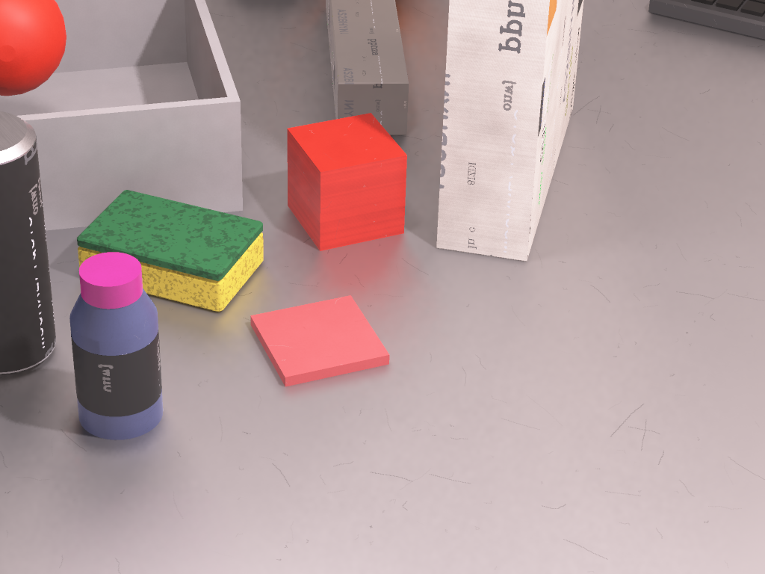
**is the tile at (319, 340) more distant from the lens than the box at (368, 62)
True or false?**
false

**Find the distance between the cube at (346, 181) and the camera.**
approx. 1009 millimetres

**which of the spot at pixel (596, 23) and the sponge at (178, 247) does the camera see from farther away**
the spot at pixel (596, 23)

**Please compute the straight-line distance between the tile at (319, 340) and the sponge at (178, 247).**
approx. 100 millimetres

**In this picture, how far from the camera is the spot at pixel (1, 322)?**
approx. 899 millimetres

